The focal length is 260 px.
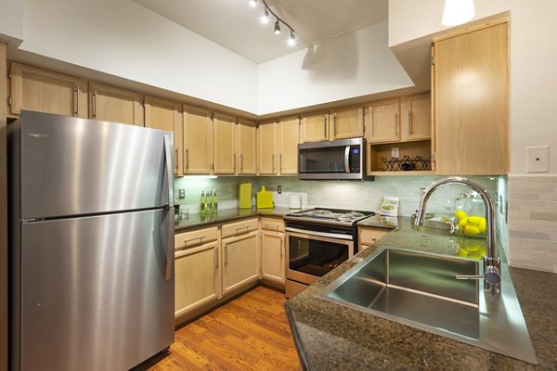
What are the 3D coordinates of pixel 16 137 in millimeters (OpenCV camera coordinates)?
(-1395, -254, 1384)

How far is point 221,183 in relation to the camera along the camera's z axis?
3.29 meters

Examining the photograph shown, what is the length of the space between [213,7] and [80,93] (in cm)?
119

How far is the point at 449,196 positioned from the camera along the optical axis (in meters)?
2.45

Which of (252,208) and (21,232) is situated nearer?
(21,232)

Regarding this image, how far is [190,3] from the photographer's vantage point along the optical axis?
200cm

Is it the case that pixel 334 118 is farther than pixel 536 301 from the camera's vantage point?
Yes

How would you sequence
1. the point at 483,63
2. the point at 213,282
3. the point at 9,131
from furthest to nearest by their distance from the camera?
the point at 213,282, the point at 9,131, the point at 483,63

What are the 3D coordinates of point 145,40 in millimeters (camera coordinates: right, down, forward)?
(-1054, -1150, 2059)

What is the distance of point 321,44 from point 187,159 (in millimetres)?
1788

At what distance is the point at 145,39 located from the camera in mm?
2059

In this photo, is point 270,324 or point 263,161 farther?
point 263,161

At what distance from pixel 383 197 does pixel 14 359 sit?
2.99m

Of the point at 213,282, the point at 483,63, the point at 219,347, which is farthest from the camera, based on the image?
the point at 213,282

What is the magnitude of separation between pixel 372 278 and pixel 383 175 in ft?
5.30

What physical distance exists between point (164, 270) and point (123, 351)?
529 millimetres

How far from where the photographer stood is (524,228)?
110 cm

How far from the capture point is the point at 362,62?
7.95 feet

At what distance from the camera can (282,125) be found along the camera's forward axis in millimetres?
3162

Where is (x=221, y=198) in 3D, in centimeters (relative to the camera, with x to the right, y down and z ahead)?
(-72, 17, 330)

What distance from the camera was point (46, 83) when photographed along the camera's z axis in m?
1.72

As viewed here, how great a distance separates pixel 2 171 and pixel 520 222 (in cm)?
253

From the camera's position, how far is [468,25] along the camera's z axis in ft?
4.09
